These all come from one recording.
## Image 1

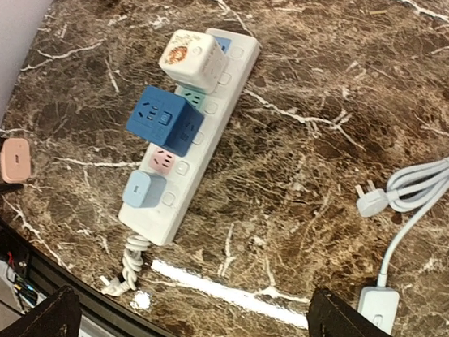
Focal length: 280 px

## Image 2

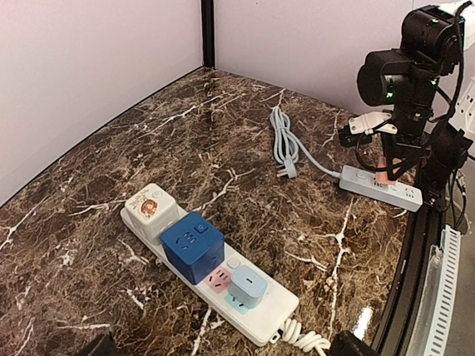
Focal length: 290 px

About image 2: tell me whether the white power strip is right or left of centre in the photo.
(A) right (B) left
A
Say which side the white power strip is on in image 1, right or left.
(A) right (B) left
B
